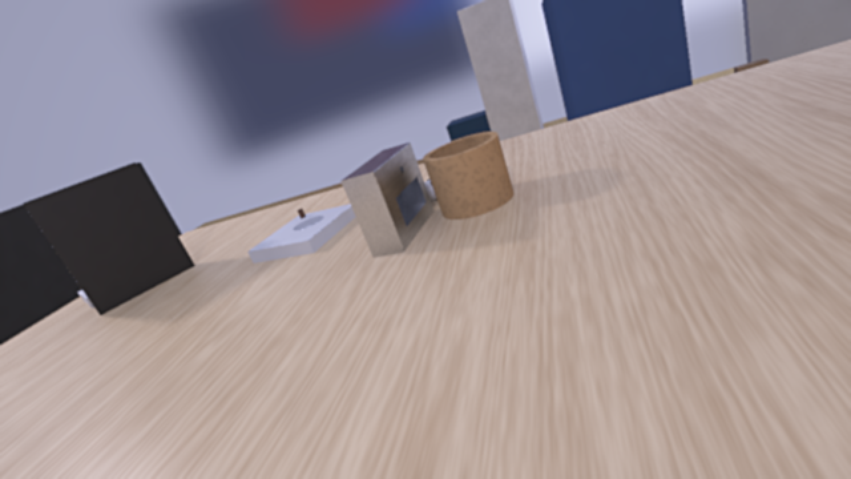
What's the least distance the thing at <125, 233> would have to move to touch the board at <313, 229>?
10.4 centimetres
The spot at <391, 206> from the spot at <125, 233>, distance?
29.2 centimetres
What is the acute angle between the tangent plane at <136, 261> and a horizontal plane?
90 deg
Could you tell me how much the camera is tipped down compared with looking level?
20 deg
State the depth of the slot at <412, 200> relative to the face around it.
1.8 centimetres
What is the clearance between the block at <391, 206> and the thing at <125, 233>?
24.7 centimetres
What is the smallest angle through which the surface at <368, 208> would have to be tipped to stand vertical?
0 deg
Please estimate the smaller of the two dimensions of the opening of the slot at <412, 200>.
2.2 centimetres
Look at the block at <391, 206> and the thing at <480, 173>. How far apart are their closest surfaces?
0.9 centimetres
